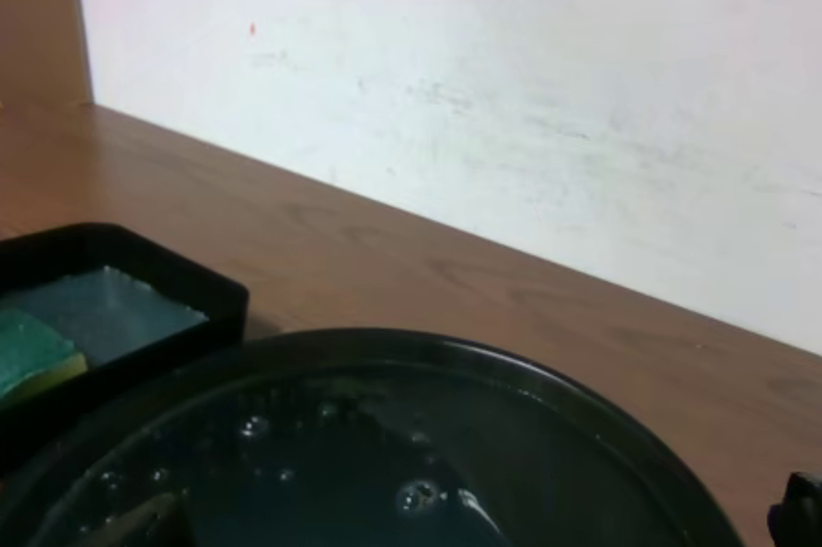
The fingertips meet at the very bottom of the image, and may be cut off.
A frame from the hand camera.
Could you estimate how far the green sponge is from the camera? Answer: 33.2 centimeters
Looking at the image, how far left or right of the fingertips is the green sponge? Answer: Left: 26.4 centimeters
